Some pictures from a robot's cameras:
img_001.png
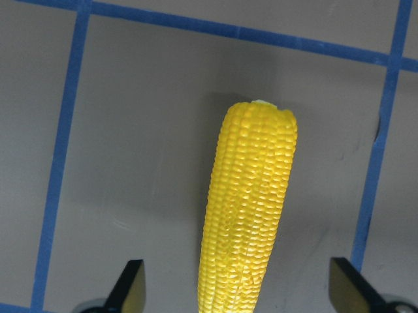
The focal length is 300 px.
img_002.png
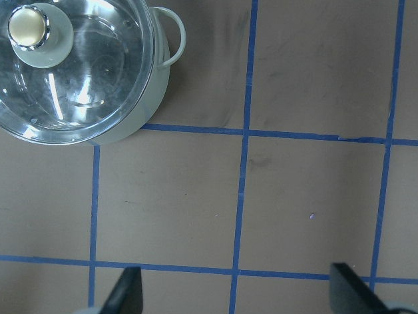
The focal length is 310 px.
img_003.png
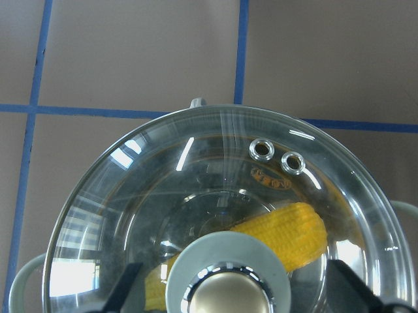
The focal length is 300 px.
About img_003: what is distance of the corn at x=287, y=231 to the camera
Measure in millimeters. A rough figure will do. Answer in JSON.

{"estimate_mm": 243}

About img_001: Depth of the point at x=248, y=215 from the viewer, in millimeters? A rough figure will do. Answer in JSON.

{"estimate_mm": 188}

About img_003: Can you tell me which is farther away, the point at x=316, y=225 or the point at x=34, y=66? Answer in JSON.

{"estimate": "point at x=34, y=66"}

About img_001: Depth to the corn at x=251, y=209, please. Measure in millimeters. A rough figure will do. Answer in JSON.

{"estimate_mm": 187}

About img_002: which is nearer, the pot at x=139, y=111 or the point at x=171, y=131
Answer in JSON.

{"estimate": "pot at x=139, y=111"}

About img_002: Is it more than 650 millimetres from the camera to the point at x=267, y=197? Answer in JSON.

{"estimate": false}

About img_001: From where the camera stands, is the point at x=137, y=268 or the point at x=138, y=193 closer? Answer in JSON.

{"estimate": "point at x=137, y=268"}

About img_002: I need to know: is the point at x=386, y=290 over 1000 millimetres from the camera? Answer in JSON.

{"estimate": false}

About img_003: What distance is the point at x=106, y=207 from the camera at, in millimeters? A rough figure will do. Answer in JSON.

{"estimate_mm": 225}

